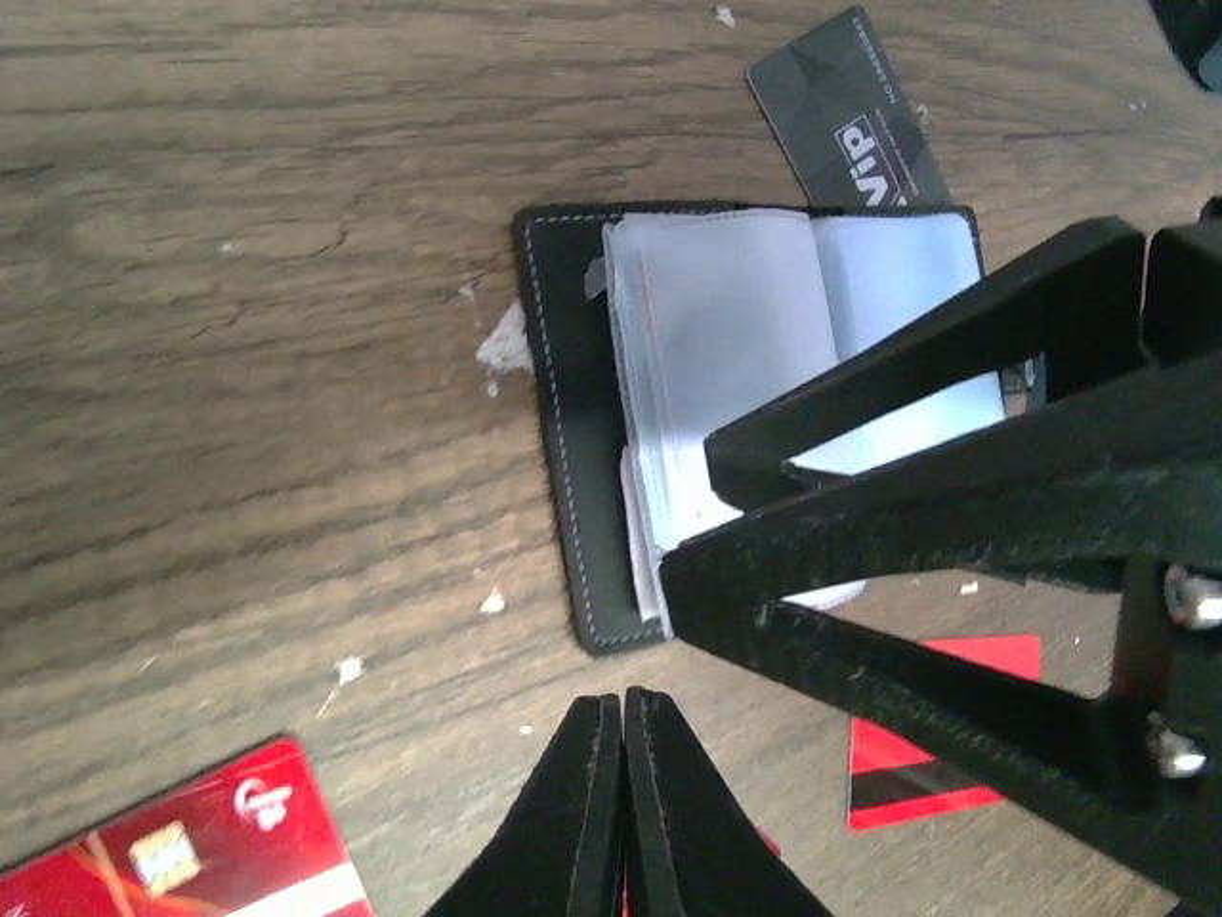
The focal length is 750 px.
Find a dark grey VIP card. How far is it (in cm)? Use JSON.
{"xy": [829, 94], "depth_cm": 21.6}
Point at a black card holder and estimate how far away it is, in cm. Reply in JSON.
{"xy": [558, 239], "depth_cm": 17.3}
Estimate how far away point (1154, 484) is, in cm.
6.9
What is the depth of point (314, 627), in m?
0.151
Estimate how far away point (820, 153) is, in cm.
21.4
